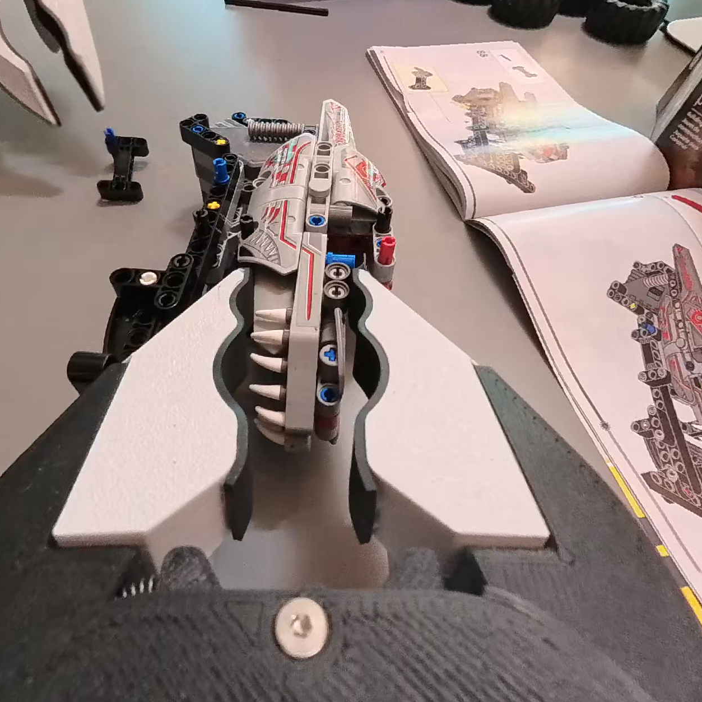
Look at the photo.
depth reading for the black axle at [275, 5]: 14.5 inches
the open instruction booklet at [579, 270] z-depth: 9.0 inches
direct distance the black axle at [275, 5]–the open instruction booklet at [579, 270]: 13.8 inches
